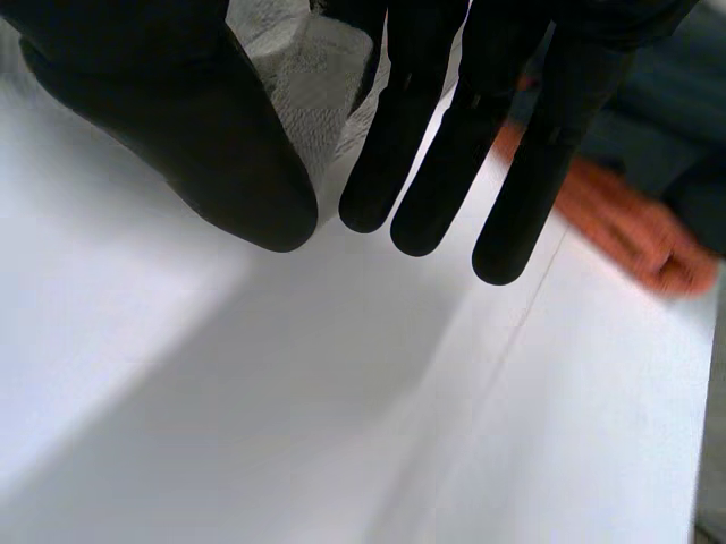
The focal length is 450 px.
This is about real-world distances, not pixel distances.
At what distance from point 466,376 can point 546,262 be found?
0.306ft

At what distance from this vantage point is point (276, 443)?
18.2 cm

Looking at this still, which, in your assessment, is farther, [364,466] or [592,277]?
[592,277]

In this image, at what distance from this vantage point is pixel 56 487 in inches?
6.00

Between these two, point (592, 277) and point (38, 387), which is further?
point (592, 277)

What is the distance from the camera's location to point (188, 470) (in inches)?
6.61

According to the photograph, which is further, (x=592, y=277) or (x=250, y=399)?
(x=592, y=277)

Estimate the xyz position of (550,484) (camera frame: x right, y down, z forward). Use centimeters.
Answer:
(9.5, 10.8, 22.0)

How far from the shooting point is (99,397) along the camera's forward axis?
0.165m

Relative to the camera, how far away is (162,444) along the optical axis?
16.7 centimetres

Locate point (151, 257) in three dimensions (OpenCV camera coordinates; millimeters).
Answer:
(-87, -4, 186)

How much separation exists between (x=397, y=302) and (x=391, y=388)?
0.042 metres

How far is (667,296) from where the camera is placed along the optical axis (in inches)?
11.60

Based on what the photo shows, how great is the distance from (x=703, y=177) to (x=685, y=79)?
2.05 inches

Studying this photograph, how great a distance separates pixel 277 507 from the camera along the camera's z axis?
17.4 centimetres

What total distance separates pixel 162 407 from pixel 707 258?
310mm

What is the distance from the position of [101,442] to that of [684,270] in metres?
0.330

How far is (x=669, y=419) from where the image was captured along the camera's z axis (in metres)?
0.259

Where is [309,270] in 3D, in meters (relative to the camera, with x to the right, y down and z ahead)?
(-0.023, 0.001, 0.208)

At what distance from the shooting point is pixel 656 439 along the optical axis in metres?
0.252

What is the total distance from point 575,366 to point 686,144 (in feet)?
0.424
